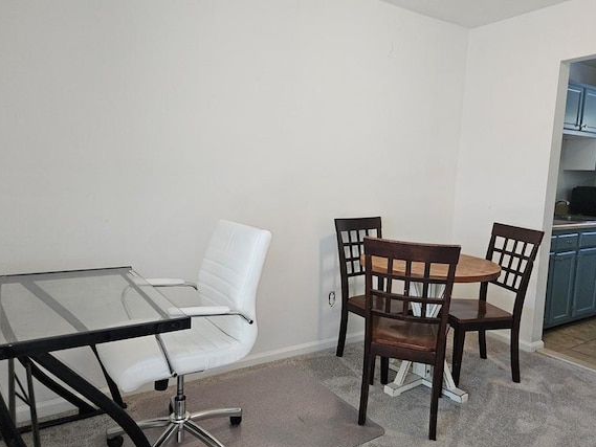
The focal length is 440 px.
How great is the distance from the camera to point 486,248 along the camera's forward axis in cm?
355

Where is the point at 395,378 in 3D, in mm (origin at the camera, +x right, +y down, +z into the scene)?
(600, 952, 2694)

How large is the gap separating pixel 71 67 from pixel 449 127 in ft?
9.24

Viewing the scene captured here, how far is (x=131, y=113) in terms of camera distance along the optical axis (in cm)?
233

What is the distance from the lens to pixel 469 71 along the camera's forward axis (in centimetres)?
364

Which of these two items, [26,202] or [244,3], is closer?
[26,202]

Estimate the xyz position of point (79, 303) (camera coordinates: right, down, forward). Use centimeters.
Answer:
(-84, 31, 173)

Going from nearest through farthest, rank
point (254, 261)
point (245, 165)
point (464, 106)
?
point (254, 261)
point (245, 165)
point (464, 106)

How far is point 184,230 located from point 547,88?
2.71 meters

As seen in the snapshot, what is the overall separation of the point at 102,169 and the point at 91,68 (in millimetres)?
497

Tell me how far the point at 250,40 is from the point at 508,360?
2.74 meters

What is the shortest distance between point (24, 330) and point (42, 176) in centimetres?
99

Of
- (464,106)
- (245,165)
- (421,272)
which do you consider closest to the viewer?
(421,272)

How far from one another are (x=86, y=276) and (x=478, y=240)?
2.93 metres

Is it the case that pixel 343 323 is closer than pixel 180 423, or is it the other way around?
pixel 180 423

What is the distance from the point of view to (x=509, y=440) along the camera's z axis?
6.99 ft

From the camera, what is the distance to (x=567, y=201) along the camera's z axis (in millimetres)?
4532

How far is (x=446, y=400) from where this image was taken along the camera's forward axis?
8.22ft

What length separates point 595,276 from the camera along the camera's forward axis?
3.79 meters

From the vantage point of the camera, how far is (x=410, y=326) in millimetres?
2356

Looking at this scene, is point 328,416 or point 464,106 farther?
point 464,106

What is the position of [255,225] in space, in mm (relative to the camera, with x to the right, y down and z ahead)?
(-271, 13, 2796)

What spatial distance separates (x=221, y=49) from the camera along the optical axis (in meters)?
2.55
